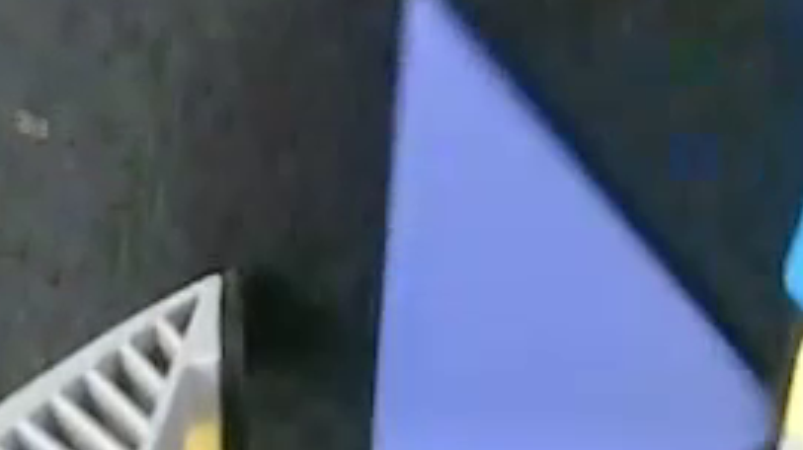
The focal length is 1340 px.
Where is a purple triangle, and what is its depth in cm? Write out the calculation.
Position in the image: (564, 401)
Edges: (381, 358), (753, 382)
Span in pixels = sqrt((753 - 381)**2 + (382 - 358)**2) = 373 px
Real span ~ 3.5 cm
Distance = focal length * real span / span in pixels = 1340 * 3.5 / 373 = 12.6 cm
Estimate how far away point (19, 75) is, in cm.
12.4
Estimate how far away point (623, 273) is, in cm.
12.3
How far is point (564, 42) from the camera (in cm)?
12.0
